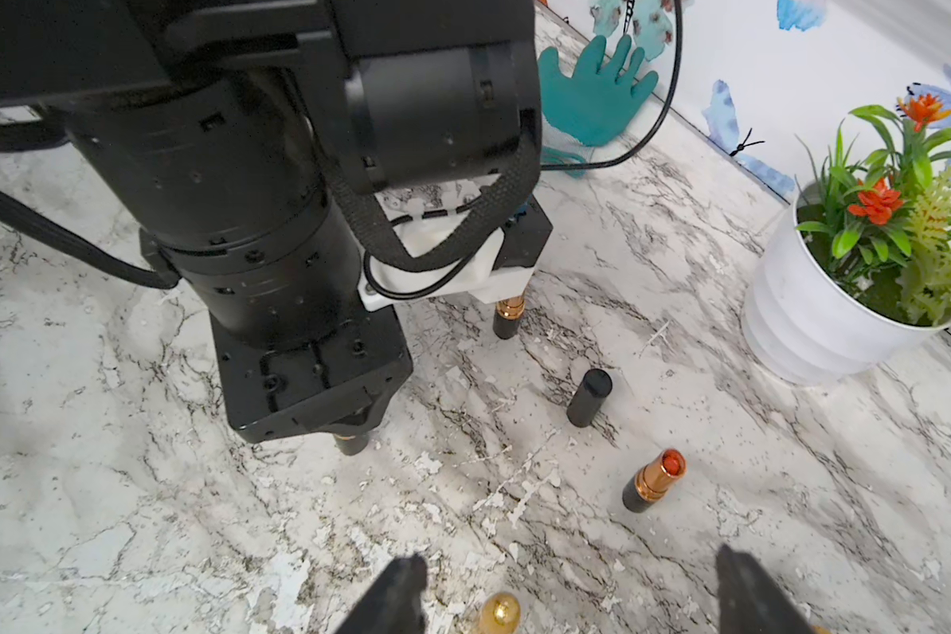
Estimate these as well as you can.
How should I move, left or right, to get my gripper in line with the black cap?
Right.
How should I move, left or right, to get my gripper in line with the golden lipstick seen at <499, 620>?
Left.
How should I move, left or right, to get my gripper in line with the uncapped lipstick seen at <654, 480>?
Right.
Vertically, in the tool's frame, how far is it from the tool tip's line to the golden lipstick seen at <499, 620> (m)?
Down by 0.143 metres.
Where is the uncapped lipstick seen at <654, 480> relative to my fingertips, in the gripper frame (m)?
Right by 0.054 metres, down by 0.144 metres and forward by 0.167 metres.
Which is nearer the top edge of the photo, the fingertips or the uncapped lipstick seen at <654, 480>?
The uncapped lipstick seen at <654, 480>.
